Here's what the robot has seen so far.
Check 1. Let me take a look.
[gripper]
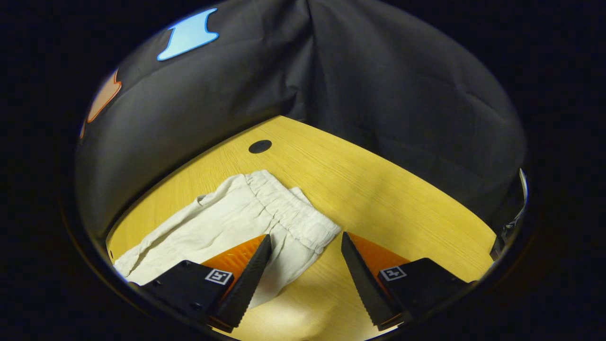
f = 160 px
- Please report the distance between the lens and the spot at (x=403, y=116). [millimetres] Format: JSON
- {"answer_mm": 378}
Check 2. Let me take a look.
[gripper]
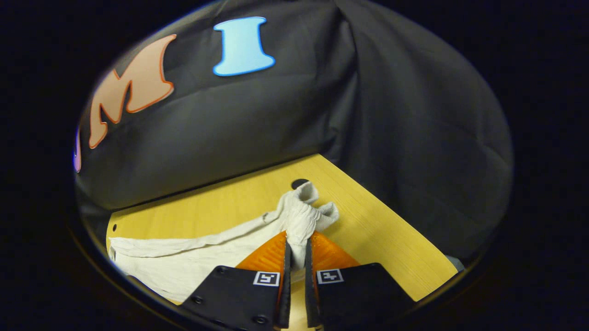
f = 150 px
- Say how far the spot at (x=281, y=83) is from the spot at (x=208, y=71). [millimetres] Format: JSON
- {"answer_mm": 186}
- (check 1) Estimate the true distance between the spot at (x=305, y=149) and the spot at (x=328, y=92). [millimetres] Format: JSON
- {"answer_mm": 365}
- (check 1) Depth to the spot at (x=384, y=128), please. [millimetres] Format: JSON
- {"answer_mm": 443}
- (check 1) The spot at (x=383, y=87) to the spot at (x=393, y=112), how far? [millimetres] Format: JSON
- {"answer_mm": 101}
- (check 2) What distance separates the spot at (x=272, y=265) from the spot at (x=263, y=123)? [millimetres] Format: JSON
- {"answer_mm": 345}
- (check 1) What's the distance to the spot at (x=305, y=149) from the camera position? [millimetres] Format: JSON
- {"answer_mm": 301}
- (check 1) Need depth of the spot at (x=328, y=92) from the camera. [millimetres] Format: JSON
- {"answer_mm": 492}
